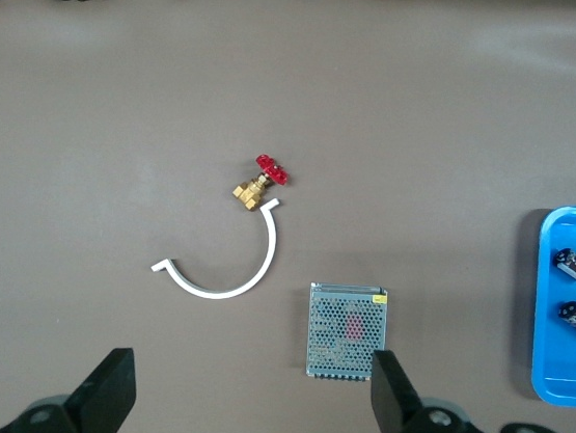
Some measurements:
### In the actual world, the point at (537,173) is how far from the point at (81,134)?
65.4 cm

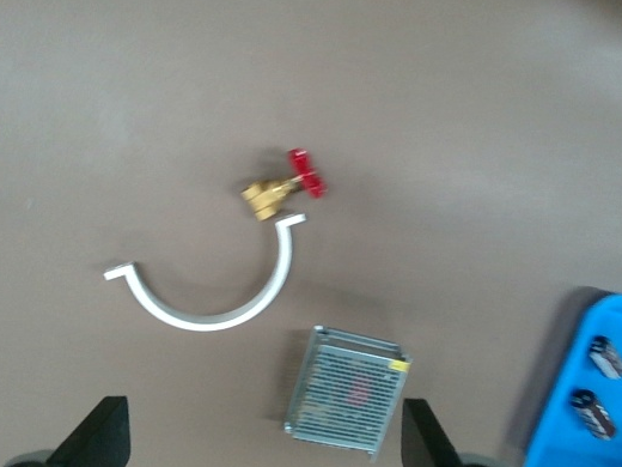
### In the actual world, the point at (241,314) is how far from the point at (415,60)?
31.2 cm

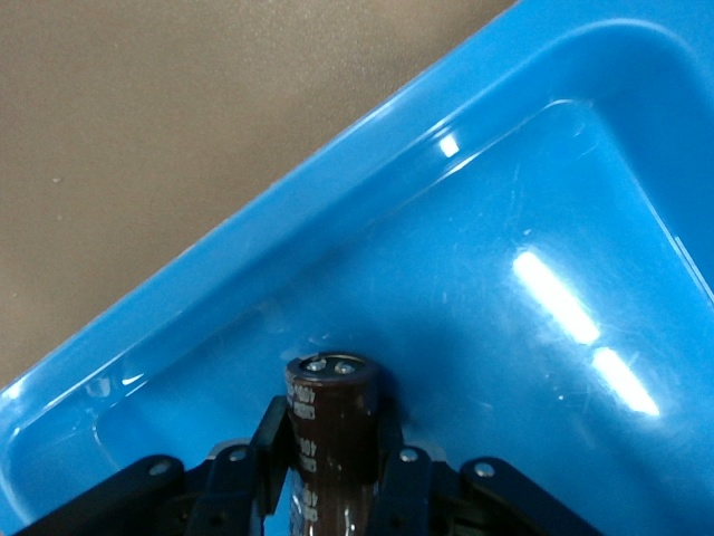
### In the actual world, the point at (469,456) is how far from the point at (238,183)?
12.4 cm

